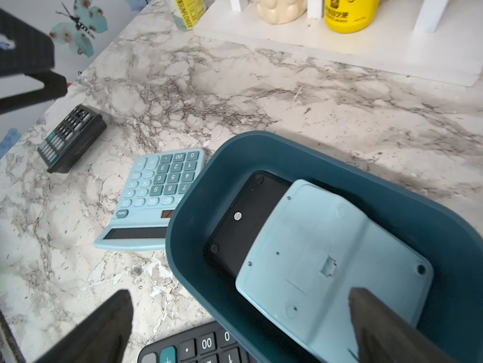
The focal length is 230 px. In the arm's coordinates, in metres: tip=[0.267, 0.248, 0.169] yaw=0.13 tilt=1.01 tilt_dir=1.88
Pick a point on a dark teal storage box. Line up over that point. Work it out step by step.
Dark teal storage box: pixel (460, 317)
Where the gripper would land: (268, 309)
Error right in the image: about 0.135 m
Error up in the image: about -0.003 m
Image right, in the arm's axes = (cos(yaw), sin(yaw)) = (cos(0.13), sin(0.13)) = (0.992, 0.130)
Image up, in the arm's axes = (-sin(yaw), cos(yaw)) = (-0.130, 0.992)
Move = error right * image right + error up * image up = 0.135 * (0.992, 0.130) + (-0.003) * (-0.130, 0.992) = (0.134, 0.015) m
Goal = tip + move = (0.267, 0.248) + (0.134, 0.015) = (0.401, 0.263) m
Distance to move = sqrt(0.134^2 + 0.015^2) = 0.135 m
Lined up already (within 0.02 m)? 0.135 >= 0.02, so no
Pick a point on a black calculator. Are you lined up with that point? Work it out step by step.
Black calculator: pixel (79, 129)
Where the gripper would land: (268, 309)
Error right in the image: about -0.331 m
Error up in the image: about 0.261 m
Image right, in the arm's axes = (cos(yaw), sin(yaw)) = (cos(0.13), sin(0.13)) = (0.992, 0.130)
Image up, in the arm's axes = (-sin(yaw), cos(yaw)) = (-0.130, 0.992)
Move = error right * image right + error up * image up = -0.331 * (0.992, 0.130) + 0.261 * (-0.130, 0.992) = (-0.362, 0.216) m
Goal = tip + move = (0.267, 0.248) + (-0.362, 0.216) = (-0.095, 0.464) m
Distance to move = sqrt((-0.362)^2 + 0.216^2) = 0.422 m
Lined up (within 0.02 m)? 0.422 >= 0.02, so no
